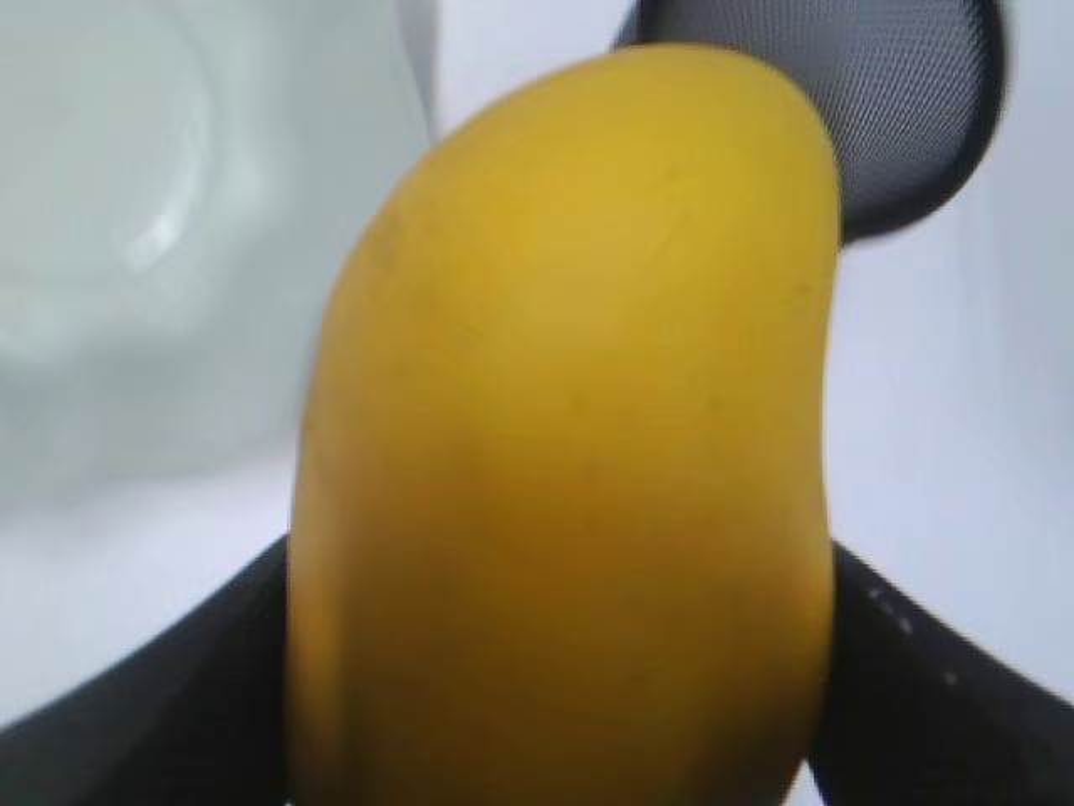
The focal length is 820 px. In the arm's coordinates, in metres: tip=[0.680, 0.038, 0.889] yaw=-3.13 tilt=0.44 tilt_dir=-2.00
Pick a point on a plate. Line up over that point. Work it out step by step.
Plate: at (151, 237)
Spot straight below the gripper: (467, 510)
Gap right in the image ≈ -0.084 m
Gap up in the image ≈ 0.074 m
Image right, in the arm's axes = (cos(yaw), sin(yaw)) = (cos(-3.13), sin(-3.13)) = (-1.000, -0.012)
Image up, in the arm's axes = (-sin(yaw), cos(yaw)) = (0.012, -1.000)
Move = gap right * image right + gap up * image up = -0.084 * (-1.000, -0.012) + 0.074 * (0.012, -1.000) = (0.085, -0.073) m
New position = tip + move = (0.680, 0.038) + (0.085, -0.073) = (0.765, -0.035) m
Distance to move = sqrt(0.085^2 + (-0.073)^2) = 0.112 m
Lined up to begin with (within 0.02 m)? 0.112 >= 0.02, so no
